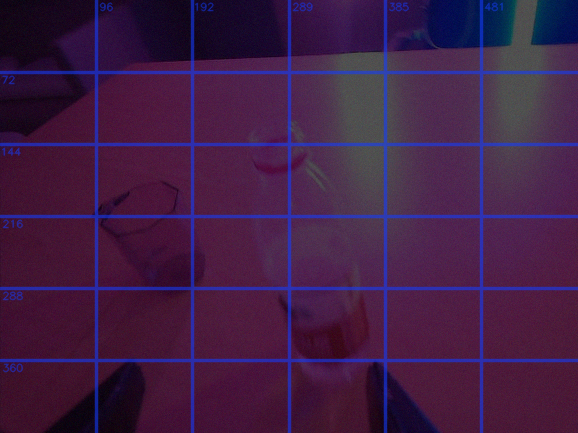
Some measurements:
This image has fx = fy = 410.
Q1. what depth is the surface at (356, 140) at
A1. Approximately 62.6 cm.

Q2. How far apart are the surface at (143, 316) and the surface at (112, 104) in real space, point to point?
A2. Approximately 66.2 cm.

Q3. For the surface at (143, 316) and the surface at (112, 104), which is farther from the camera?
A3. The surface at (112, 104).

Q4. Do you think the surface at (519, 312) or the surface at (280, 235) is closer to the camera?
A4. The surface at (280, 235).

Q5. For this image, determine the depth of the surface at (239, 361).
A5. Approximately 38.4 cm.

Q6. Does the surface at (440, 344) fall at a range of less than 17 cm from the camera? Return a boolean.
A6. False

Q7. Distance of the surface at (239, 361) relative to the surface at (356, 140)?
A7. Approximately 37.9 cm.

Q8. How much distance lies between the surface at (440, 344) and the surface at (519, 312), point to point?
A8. Approximately 7.8 cm.

